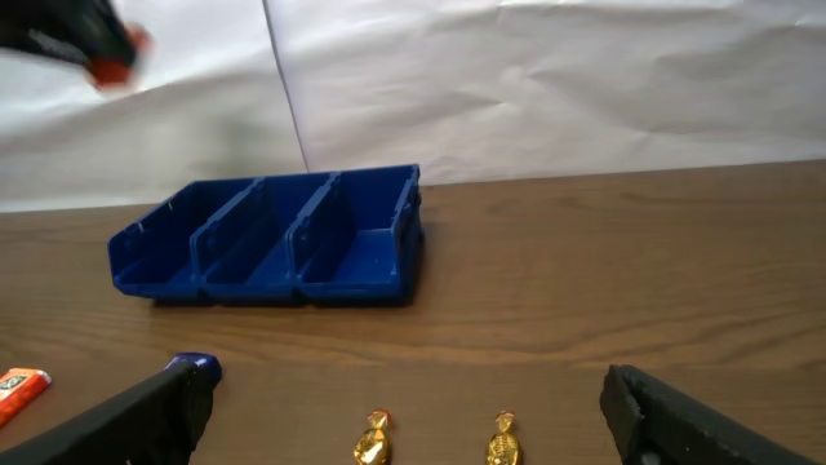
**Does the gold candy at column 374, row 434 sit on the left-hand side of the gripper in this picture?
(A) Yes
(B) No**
(A) Yes

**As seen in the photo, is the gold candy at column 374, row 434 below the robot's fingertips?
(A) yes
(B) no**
(A) yes

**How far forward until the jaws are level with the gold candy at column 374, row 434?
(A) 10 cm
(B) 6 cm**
(A) 10 cm

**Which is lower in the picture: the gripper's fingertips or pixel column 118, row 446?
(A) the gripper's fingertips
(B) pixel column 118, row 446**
(B) pixel column 118, row 446

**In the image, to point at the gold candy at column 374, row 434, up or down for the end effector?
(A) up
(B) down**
(B) down

